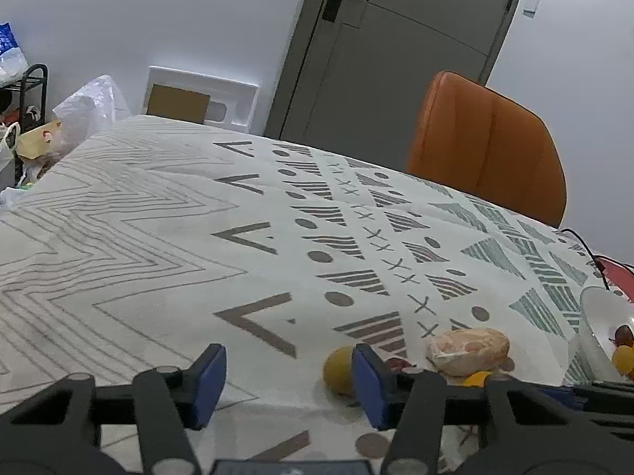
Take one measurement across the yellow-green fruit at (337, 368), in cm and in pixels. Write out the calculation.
Real size: about 2.2 cm
Endpoints: (337, 348), (337, 394)
Size in the image = 394 - 348 = 46 px
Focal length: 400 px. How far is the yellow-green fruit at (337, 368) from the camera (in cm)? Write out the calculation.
Distance = focal length * real size / size in the image = 400 * 2.2 / 46 = 19.1 cm
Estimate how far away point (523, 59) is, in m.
1.297
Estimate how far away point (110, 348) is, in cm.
16.7
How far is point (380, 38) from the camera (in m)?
1.421
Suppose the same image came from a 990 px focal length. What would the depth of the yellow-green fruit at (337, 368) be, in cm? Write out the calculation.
Distance = focal length * real size / size in the image = 990 * 2.2 / 46 = 47.3 cm
